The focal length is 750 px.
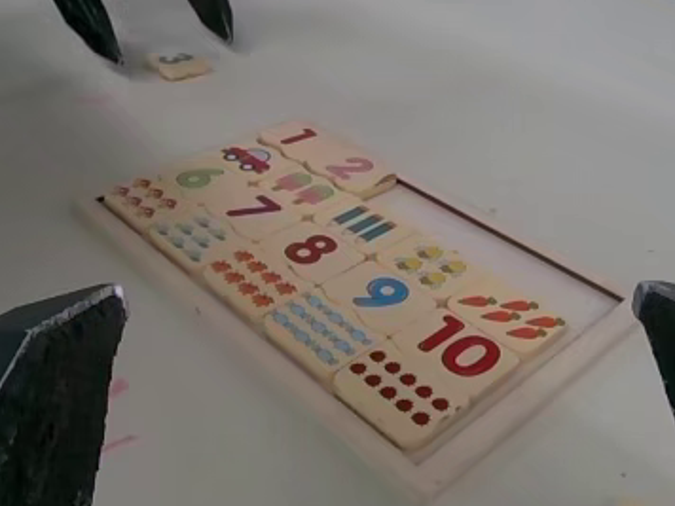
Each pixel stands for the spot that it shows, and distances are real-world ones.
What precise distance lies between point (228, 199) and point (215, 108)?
10.4 cm

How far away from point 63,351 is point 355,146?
1.050 ft

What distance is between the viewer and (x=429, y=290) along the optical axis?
0.962 ft

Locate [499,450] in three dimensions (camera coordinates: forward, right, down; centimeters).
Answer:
(23.5, 5.1, 6.2)

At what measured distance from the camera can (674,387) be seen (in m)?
0.095

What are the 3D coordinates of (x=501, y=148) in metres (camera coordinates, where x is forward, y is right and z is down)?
(0.400, 0.087, -0.056)

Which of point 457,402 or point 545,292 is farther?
point 545,292

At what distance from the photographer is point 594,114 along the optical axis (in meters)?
0.441

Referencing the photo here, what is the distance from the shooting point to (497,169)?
0.382 meters

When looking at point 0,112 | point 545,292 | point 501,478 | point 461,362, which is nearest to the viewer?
point 501,478

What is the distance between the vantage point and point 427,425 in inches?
9.33

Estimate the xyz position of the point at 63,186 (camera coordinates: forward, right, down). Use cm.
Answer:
(34.6, -13.1, -3.1)

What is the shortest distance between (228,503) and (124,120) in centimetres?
25.6

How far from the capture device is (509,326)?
279mm

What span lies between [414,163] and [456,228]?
0.197ft

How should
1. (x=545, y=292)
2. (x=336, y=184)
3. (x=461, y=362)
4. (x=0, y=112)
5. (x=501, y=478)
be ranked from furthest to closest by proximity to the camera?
(x=0, y=112) → (x=336, y=184) → (x=545, y=292) → (x=461, y=362) → (x=501, y=478)

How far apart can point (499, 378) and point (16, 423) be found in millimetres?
208

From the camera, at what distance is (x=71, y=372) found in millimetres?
82

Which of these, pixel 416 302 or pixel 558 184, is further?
pixel 558 184

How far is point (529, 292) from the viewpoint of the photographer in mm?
299

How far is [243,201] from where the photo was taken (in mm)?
337

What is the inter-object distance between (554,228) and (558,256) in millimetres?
23

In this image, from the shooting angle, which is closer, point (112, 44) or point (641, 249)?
point (641, 249)
